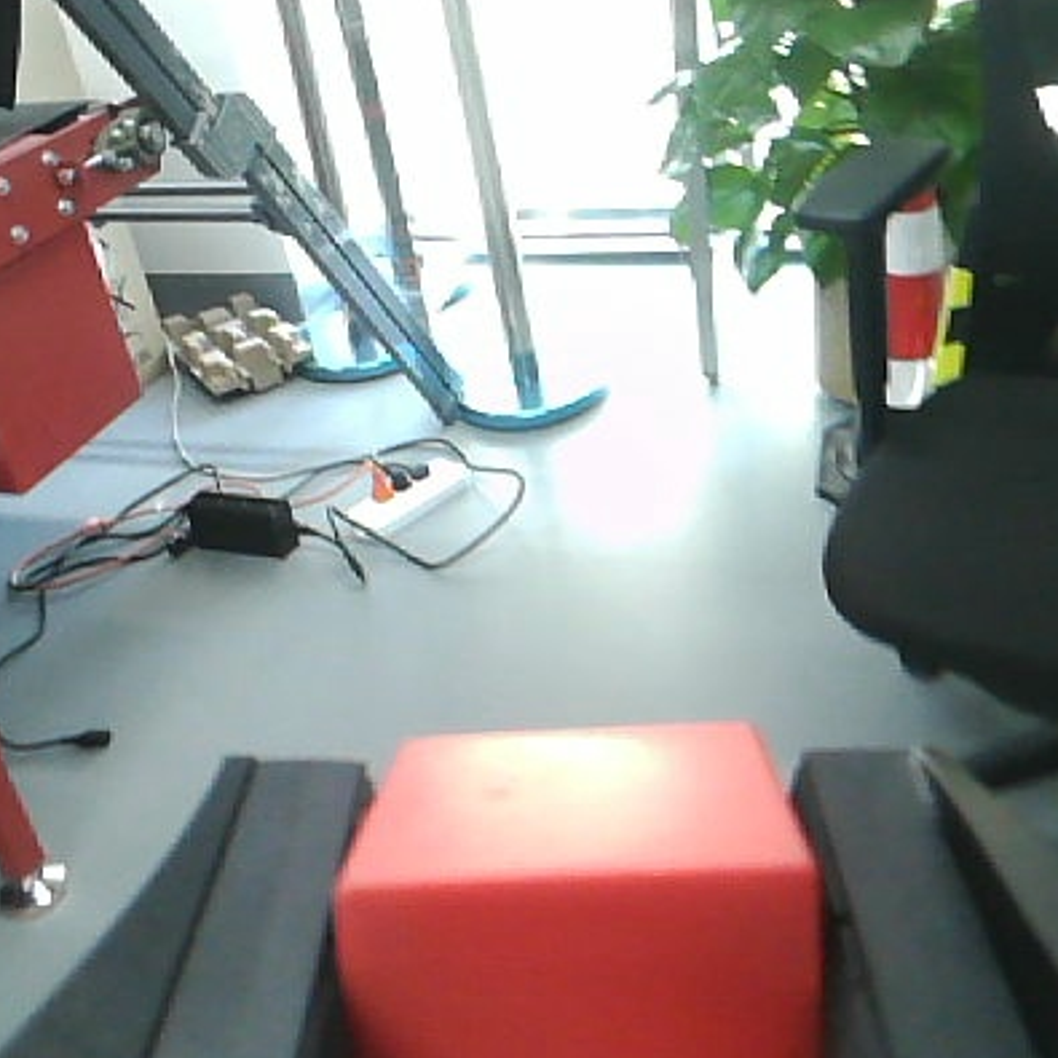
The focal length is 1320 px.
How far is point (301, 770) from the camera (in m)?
0.101
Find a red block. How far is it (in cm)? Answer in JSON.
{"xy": [577, 912], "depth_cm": 8.4}
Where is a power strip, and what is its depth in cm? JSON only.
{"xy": [445, 478], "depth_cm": 214.3}
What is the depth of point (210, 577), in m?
1.989
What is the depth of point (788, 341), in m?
2.429
